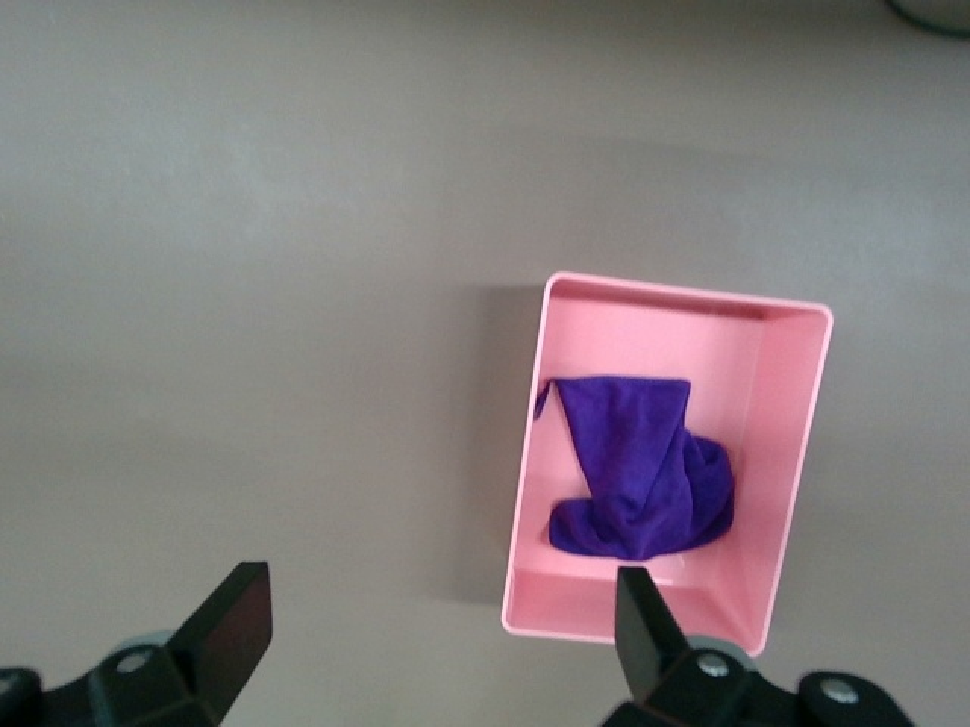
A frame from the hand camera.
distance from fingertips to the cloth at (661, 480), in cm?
44.7 cm.
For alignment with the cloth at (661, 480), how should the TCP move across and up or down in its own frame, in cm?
Right 18.3 cm and down 9.9 cm.
